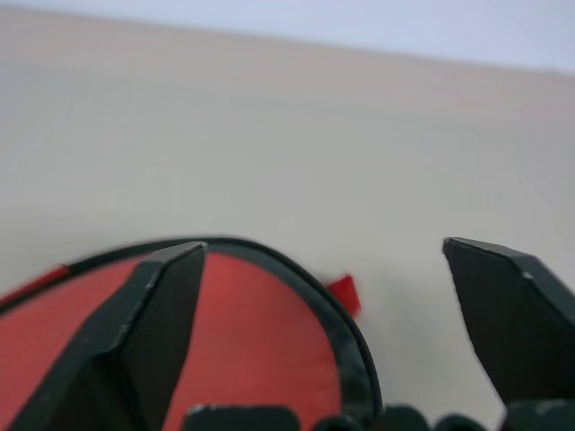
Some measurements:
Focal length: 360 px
The spot at (499, 358) is at a depth of 3 inches.
The spot at (315, 329) lies at roughly 6 inches from the camera.
From the camera's viewpoint, the closer of the spot at (350, 385) and the spot at (556, 360) is the spot at (556, 360).
In this photo, of the spot at (290, 297) and the spot at (522, 285), the more distant one is the spot at (290, 297).
The distance between the camera and the spot at (512, 322) comes out to 3 inches.
